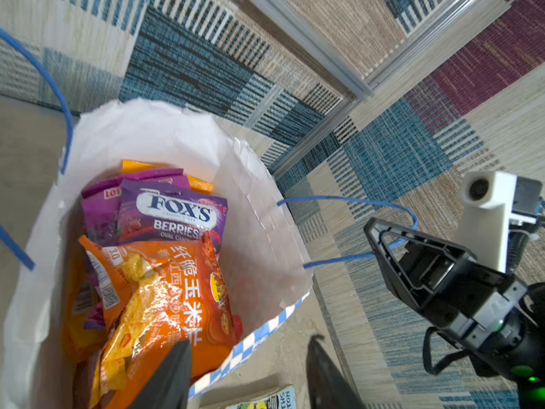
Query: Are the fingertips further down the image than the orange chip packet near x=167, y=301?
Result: yes
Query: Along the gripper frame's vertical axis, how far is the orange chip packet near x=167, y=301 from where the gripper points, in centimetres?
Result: down: 6 centimetres
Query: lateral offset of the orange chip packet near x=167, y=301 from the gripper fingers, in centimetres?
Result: left: 6 centimetres
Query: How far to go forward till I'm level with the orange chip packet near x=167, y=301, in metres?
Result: 0.09 metres
